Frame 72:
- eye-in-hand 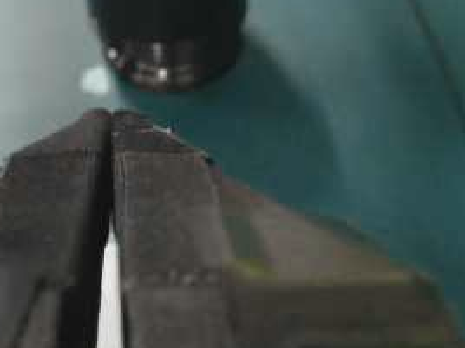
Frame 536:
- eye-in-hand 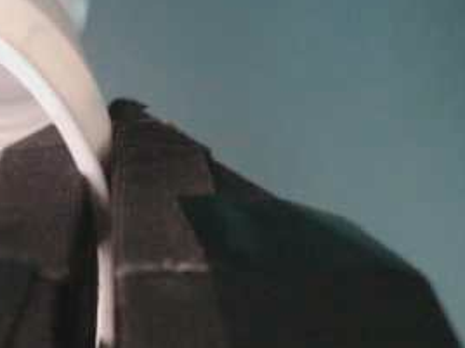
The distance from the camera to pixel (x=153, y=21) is 28 centimeters.
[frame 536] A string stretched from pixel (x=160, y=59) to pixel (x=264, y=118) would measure 3 centimeters.
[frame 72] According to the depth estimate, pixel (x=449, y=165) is 46 centimeters from the camera.
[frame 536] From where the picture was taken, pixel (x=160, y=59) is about 28 centimeters away.
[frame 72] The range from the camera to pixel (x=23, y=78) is 51 centimeters.
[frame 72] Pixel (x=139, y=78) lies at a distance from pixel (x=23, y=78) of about 6 centimeters.
